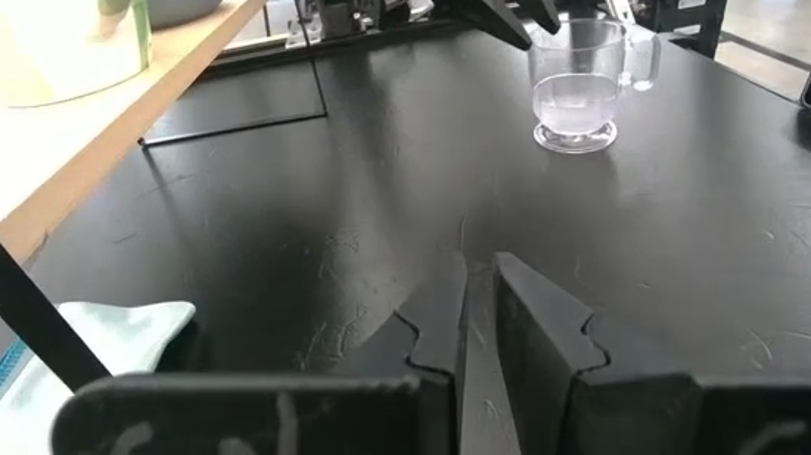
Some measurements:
Prompt: The cup at <590, 59> — how much sideways and how much up or down to line up (inches)?
Response: 3.8 to the right, 1.2 up

Prompt: Along the gripper's forward direction, how far do the fingertips have left to the cup at <590, 59> (inches)? Leave out the unit.
Response: 9.7

